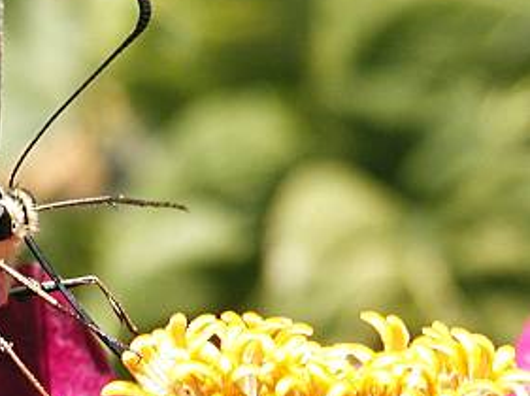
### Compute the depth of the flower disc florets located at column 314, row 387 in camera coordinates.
approximately 17.3 cm

